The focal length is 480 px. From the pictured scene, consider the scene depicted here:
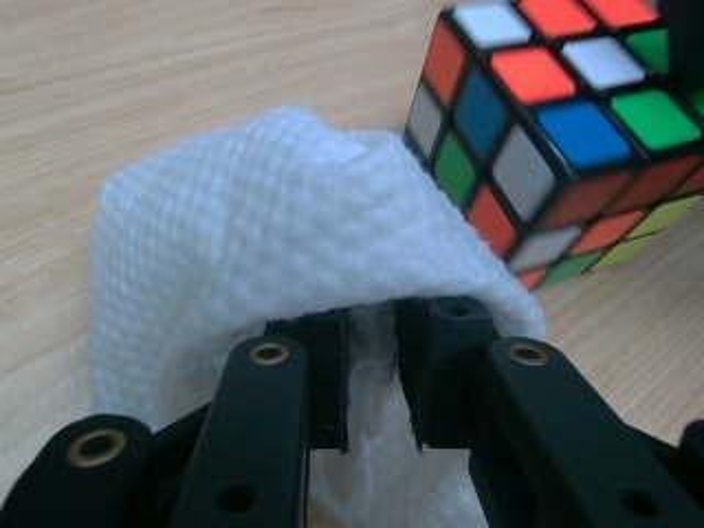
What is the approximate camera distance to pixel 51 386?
11.3cm

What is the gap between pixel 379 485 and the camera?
0.280 ft

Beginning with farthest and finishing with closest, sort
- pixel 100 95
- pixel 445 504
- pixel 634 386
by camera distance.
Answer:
pixel 100 95
pixel 634 386
pixel 445 504

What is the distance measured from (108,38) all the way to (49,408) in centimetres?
14.3

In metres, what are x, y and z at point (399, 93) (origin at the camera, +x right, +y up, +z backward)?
(0.018, 0.065, -0.182)

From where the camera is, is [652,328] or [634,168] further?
[652,328]

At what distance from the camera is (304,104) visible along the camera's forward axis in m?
0.17

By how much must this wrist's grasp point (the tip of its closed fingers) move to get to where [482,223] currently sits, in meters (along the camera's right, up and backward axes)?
(0.029, 0.018, -0.006)

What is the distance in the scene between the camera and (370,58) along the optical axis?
0.627 ft

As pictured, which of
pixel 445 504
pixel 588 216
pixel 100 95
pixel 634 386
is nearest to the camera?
pixel 445 504

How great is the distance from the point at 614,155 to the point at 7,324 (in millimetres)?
148

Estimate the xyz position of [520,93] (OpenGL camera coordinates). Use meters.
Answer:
(0.034, 0.035, -0.098)

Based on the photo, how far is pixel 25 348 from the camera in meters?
0.12

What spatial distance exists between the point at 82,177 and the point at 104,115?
2.8 cm

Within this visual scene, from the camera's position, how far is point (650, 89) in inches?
4.20

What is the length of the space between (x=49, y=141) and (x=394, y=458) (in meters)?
0.15

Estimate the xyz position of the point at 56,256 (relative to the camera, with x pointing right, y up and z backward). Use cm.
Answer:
(-8.4, 0.2, -13.1)

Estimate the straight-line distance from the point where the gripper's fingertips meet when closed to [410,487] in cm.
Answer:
4.4

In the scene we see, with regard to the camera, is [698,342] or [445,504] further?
[698,342]

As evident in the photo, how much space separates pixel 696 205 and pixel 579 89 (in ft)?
0.32

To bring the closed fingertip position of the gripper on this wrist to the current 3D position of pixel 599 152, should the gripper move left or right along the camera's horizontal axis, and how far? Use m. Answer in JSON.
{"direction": "right", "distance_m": 0.045}

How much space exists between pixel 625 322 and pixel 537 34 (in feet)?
0.28

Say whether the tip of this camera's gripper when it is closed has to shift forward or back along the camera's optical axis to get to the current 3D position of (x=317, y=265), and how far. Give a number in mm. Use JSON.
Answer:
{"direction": "back", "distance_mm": 56}

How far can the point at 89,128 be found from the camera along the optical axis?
0.16 m

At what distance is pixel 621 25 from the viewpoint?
0.386ft

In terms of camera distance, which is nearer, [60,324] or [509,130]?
[509,130]

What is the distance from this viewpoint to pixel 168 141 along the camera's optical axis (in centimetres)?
15.7
